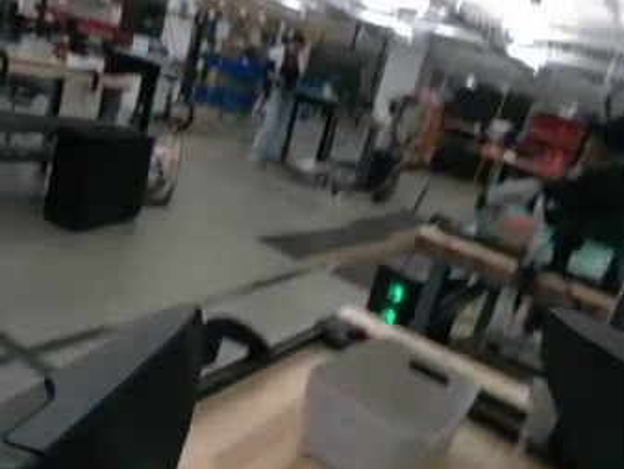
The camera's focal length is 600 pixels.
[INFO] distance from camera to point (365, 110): 5.35 m.
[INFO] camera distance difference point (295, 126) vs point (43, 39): 1.89 m.
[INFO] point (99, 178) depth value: 3.44 m.
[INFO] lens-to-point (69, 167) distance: 3.39 m.
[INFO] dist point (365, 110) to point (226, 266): 2.40 m.
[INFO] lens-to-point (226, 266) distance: 3.59 m.
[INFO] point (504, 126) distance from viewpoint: 4.99 m.
